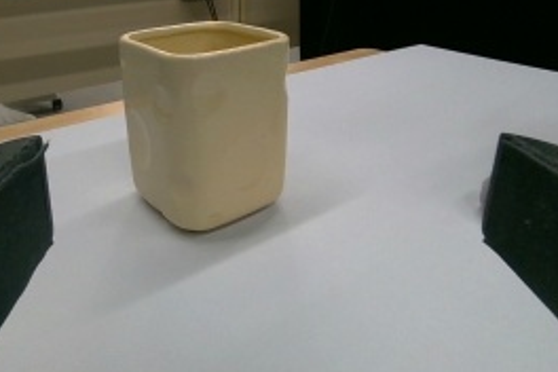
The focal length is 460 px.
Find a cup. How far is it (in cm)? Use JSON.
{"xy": [203, 68], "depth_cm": 23.0}
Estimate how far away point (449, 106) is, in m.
0.46
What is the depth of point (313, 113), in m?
0.46
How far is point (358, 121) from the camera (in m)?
0.43
